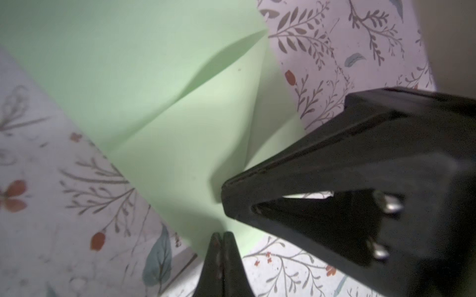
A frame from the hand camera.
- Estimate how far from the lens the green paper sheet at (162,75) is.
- 7.6 cm
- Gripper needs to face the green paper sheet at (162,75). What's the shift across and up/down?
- left 2.7 cm, then up 8.1 cm
